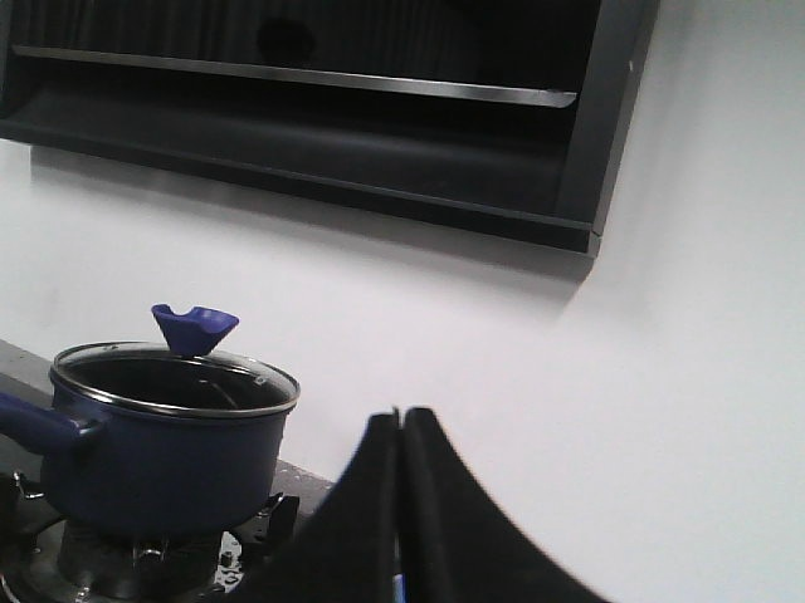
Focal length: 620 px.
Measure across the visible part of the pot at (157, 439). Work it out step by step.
Actual span: about 17.5 cm
Edge pixels: (52, 504), (262, 363)
Apparent span = sqrt((262 - 52)^2 + (504 - 363)^2) = 253 px
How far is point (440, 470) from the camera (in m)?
0.086
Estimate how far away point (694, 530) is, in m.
0.537
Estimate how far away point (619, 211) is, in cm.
56.6
